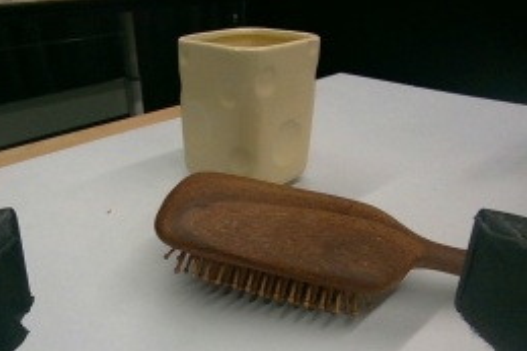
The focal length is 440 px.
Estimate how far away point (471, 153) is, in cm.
41.2
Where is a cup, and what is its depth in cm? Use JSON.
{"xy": [246, 65], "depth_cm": 28.0}
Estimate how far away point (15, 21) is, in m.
1.00
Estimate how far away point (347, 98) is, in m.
0.58
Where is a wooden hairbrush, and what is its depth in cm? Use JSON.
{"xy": [300, 246], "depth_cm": 21.3}
